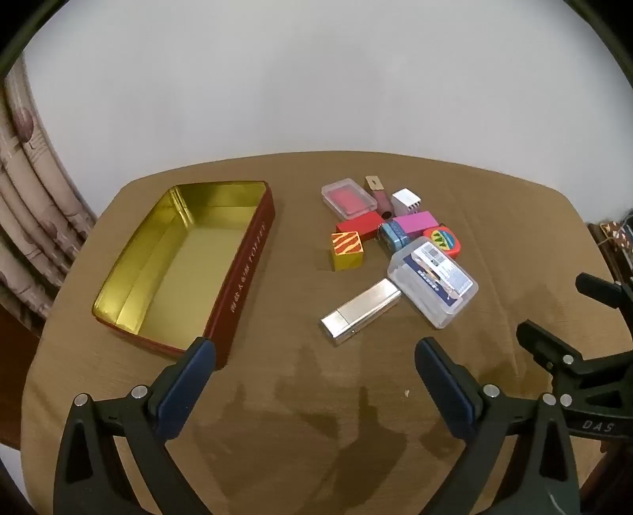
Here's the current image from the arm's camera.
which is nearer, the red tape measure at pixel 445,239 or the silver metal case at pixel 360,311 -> silver metal case
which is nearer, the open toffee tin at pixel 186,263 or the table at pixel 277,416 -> table
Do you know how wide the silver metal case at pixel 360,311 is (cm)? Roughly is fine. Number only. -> 3
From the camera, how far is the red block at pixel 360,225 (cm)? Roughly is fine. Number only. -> 30
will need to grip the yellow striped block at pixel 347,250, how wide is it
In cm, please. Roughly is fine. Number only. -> 4
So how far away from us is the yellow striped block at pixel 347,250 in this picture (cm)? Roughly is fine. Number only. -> 27
